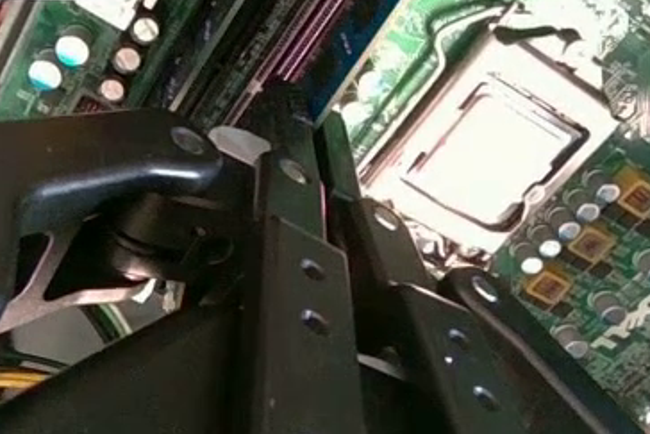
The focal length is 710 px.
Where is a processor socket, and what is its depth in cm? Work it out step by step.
Pixel: (500, 131)
Endpoints: (419, 223), (560, 69)
Size in pixels = sqrt((560 - 419)**2 + (223 - 69)**2) = 209 px
Real size ~ 5.4 cm
Depth = focal length * real size / size in pixels = 710 * 5.4 / 209 = 18.3 cm
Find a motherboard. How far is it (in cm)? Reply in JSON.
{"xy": [552, 18], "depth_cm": 17.2}
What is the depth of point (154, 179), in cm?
10.7
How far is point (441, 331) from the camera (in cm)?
9.7
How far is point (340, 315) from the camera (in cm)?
9.1
